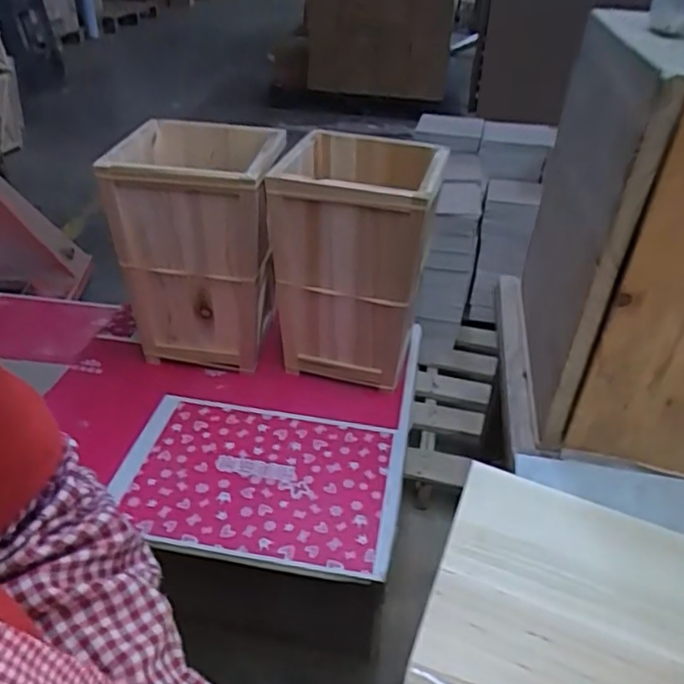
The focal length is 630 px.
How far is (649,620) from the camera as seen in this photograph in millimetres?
459

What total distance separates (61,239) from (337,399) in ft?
4.722

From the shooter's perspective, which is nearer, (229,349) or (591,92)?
(591,92)

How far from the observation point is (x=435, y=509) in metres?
1.429

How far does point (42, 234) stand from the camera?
2.039 metres

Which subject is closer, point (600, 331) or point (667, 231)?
point (667, 231)

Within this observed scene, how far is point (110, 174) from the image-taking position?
3.023 feet

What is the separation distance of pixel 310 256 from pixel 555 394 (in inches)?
19.47

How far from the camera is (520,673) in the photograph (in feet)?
1.393

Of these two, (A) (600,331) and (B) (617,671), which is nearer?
(B) (617,671)

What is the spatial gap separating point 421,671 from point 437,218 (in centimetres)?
129.1

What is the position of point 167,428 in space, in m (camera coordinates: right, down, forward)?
(-0.288, 0.142, 1.030)

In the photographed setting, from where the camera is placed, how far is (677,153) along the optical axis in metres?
0.461

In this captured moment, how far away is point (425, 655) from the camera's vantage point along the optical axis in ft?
1.415

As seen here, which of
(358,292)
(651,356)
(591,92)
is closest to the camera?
(651,356)

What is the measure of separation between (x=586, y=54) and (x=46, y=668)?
0.727 meters

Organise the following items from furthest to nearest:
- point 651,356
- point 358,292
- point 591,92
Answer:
point 358,292 > point 591,92 > point 651,356

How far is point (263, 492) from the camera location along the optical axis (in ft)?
3.029

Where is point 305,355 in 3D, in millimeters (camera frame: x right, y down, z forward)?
(-65, 25, 1125)

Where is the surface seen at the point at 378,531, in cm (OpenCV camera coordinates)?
(5.1, 26.6, 87.8)

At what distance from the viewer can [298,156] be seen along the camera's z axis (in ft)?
3.250

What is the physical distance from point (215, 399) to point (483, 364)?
90.5 cm

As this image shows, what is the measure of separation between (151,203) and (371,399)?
49.1 centimetres
